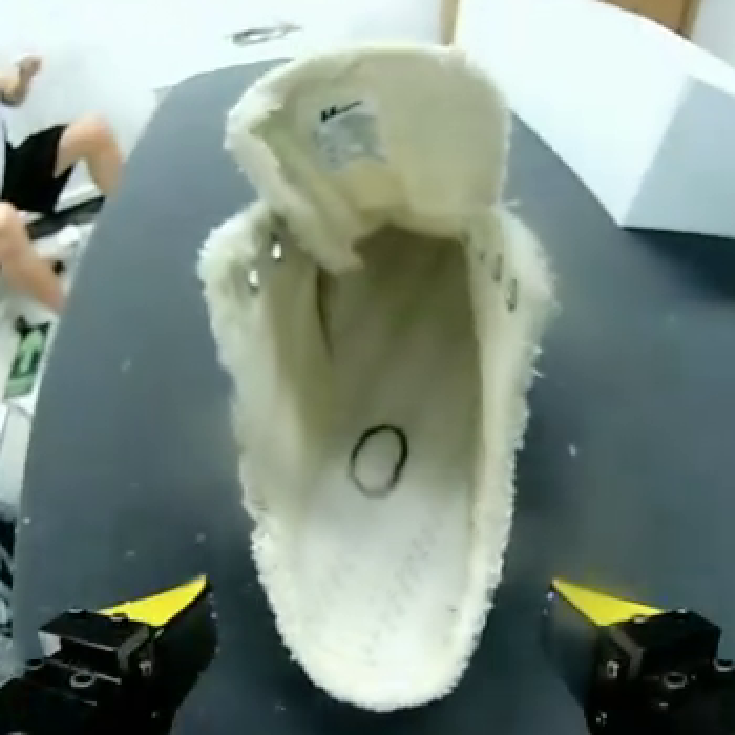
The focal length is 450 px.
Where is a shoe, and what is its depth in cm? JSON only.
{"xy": [372, 418], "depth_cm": 18.5}
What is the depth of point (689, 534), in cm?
17.8
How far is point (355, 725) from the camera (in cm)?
14.4
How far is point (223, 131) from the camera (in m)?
0.318
